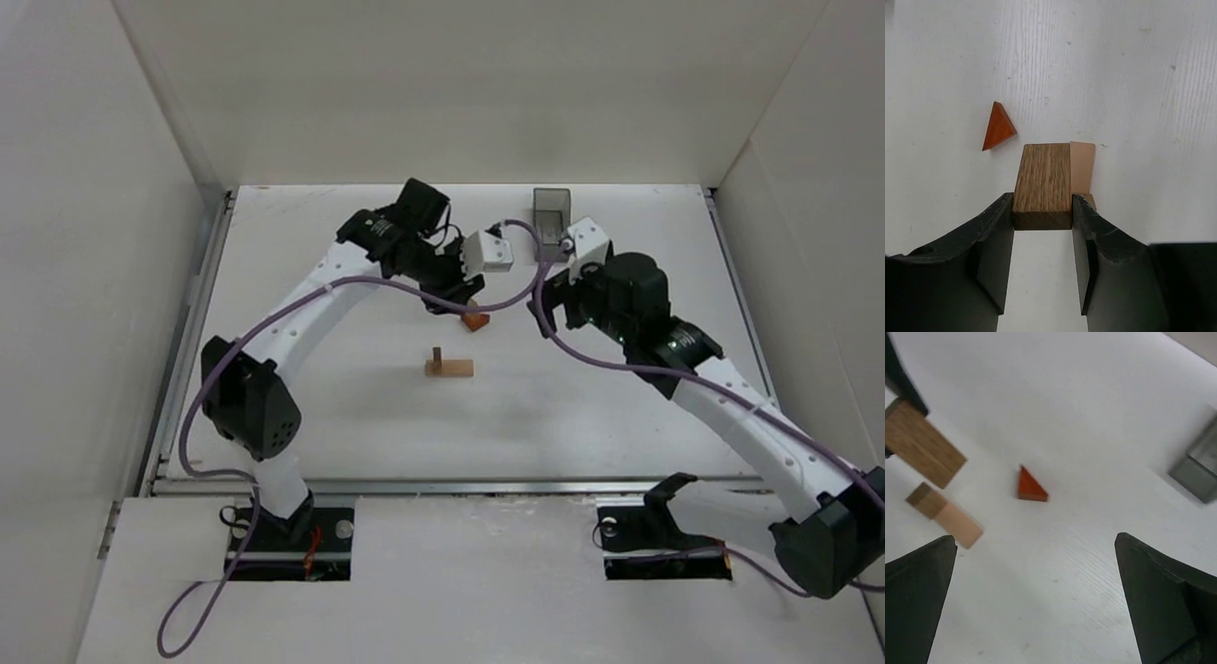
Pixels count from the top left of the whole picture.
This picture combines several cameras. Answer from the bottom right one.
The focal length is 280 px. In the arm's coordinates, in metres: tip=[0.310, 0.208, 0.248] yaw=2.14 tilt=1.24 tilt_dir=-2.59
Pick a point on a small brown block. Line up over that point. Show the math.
Small brown block: at (925, 501)
Where the gripper would land: (1033, 581)
Offset right in the image ≈ -0.124 m
Offset up in the image ≈ 0.083 m
Image right, in the arm's axes = (cos(yaw), sin(yaw)) = (cos(2.14), sin(2.14)) = (-0.539, 0.842)
Image up, in the arm's axes = (-sin(yaw), cos(yaw)) = (-0.842, -0.539)
Move = offset right · image right + offset up · image up = -0.124 · (-0.539, 0.842) + 0.083 · (-0.842, -0.539) = (-0.003, -0.149) m
Goal = tip + move = (0.310, 0.208) + (-0.003, -0.149) = (0.307, 0.059) m
Distance to move = √((-0.003)² + (-0.149)²) = 0.149 m
Lined up before moving (within 0.02 m)? 0.149 ≥ 0.02, so no
